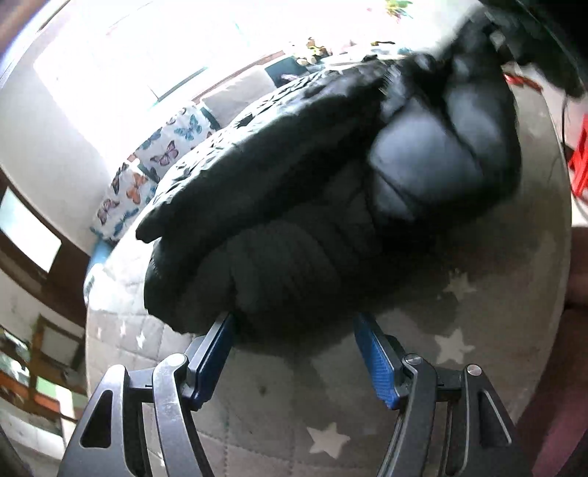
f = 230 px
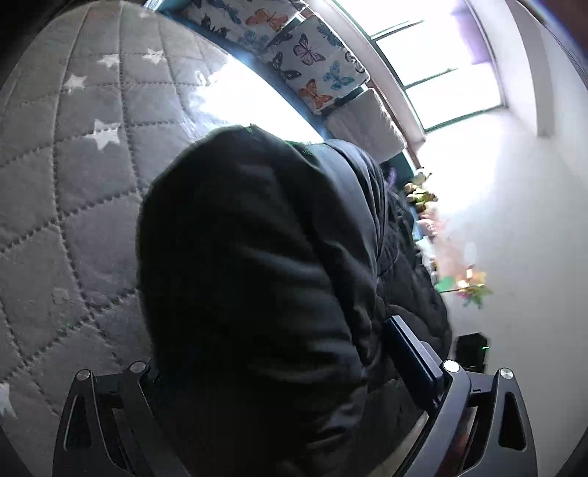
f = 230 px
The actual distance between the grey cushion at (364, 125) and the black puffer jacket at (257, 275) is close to 2.03 metres.
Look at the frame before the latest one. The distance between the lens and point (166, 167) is 1.69 metres.
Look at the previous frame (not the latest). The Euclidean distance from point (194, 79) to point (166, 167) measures 1.71 metres.
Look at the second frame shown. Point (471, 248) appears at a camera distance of 1.70 metres.
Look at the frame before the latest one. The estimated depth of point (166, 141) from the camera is 1.60 metres.
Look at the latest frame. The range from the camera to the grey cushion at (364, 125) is 1.64 metres.
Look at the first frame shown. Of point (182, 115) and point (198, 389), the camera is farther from point (182, 115).
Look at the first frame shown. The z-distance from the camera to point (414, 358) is 0.07 metres.
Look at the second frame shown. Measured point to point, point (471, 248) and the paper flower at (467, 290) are 0.58 metres apart.
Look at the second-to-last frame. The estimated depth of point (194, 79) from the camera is 2.18 metres.
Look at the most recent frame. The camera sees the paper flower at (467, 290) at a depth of 1.39 metres.
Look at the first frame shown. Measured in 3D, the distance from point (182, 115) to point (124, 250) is 1.79 metres.
